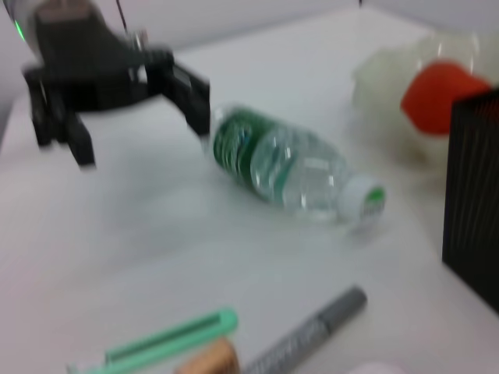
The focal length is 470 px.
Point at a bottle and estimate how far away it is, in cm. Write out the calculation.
Position in the image: (281, 160)
Edge pixels: (275, 203), (311, 132)
Size in the image = √((311 - 275)² + (203 - 132)²) = 80 px
Physical size ≈ 6.2 cm
Depth = focal length × physical size / size in the image = 470 × 6.2 / 80 = 36.4 cm
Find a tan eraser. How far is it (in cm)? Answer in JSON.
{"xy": [217, 358], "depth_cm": 24.8}
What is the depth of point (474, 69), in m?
0.479
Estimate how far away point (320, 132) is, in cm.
48.4
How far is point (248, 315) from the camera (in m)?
0.298
